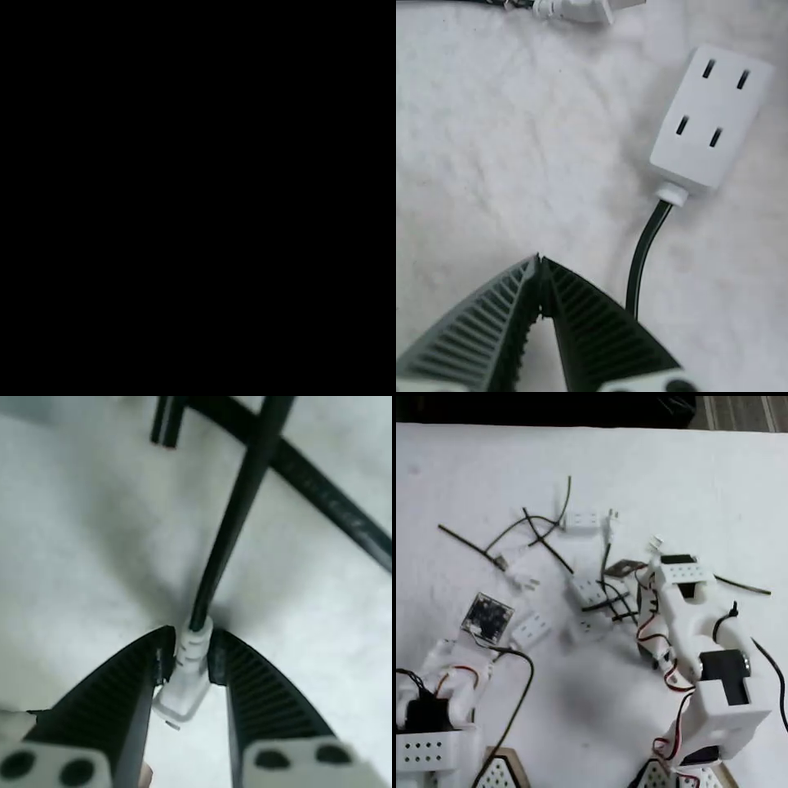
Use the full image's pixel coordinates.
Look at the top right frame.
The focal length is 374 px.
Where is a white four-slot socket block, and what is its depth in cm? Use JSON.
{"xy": [710, 116], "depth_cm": 12.0}
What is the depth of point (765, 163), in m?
0.130
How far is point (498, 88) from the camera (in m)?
0.161
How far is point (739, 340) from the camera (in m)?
0.127
